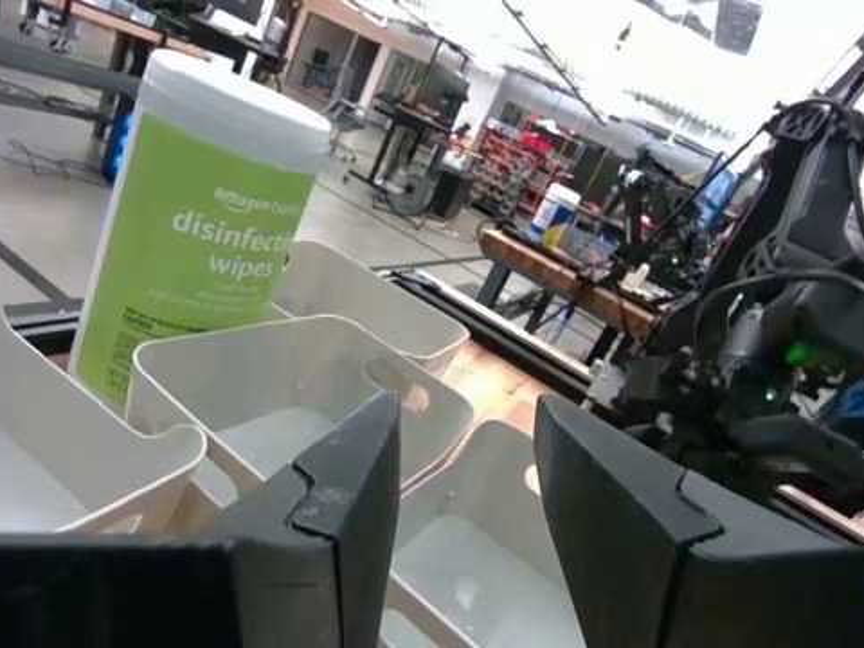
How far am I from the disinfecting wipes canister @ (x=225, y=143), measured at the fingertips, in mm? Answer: 244 mm
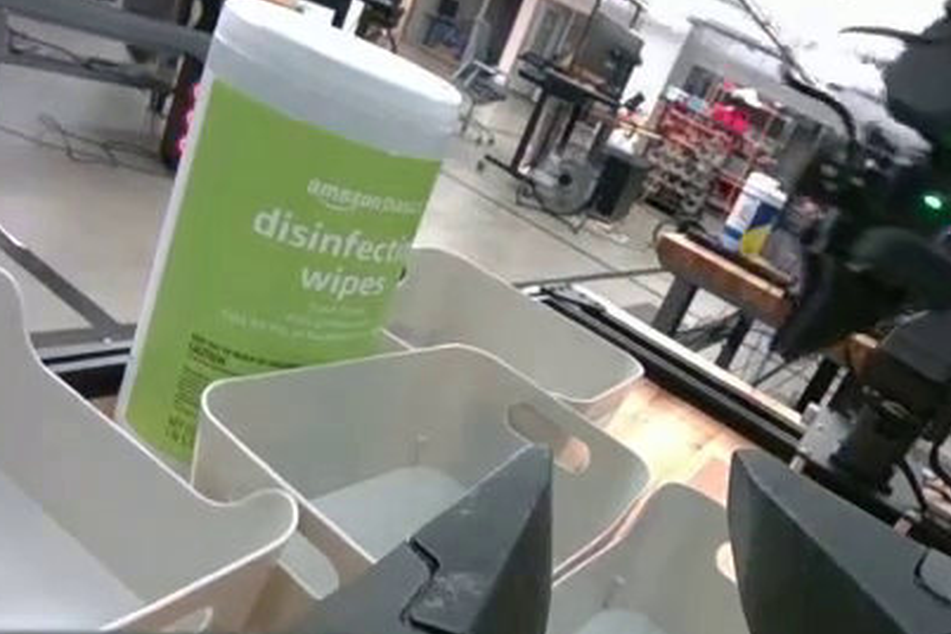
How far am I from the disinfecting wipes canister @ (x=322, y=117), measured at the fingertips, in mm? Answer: 244 mm
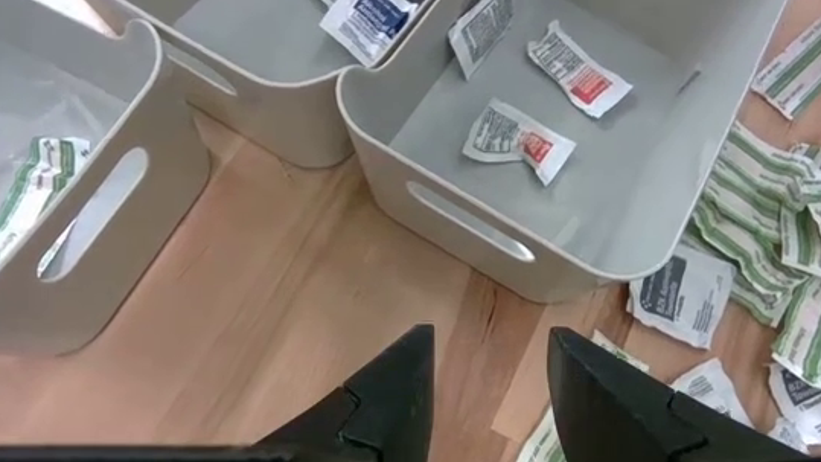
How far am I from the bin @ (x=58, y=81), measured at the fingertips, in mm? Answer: 279 mm
